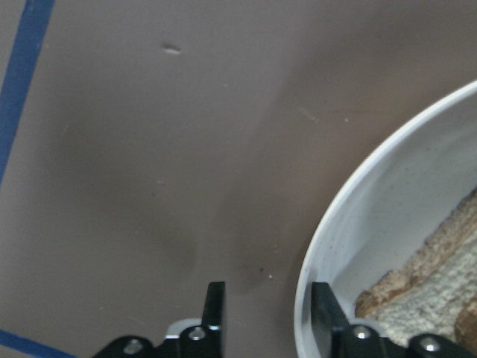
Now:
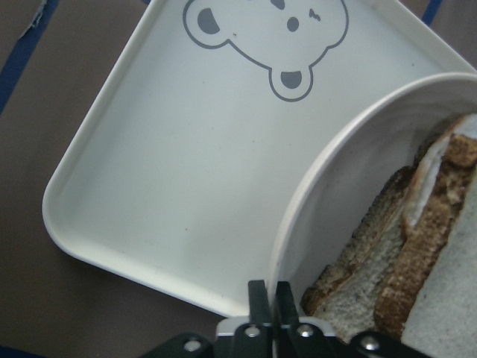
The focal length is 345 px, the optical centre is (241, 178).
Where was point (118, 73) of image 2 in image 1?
out of view
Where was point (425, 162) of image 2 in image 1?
out of view
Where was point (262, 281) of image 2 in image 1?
on the gripper
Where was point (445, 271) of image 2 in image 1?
out of view
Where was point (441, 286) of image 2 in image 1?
out of view
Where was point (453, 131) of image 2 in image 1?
out of view
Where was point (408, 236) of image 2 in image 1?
out of view
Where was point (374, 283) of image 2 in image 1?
moved
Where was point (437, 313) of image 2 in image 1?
out of view
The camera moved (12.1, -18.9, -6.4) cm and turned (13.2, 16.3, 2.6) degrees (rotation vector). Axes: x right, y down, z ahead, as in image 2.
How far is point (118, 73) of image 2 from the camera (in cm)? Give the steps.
Same point in image 1: out of view, so can't triangulate
Depth by eye ≈ 20.0 cm
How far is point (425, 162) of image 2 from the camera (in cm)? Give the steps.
Same point in image 1: out of view, so can't triangulate
Depth by eye ≈ 16.0 cm
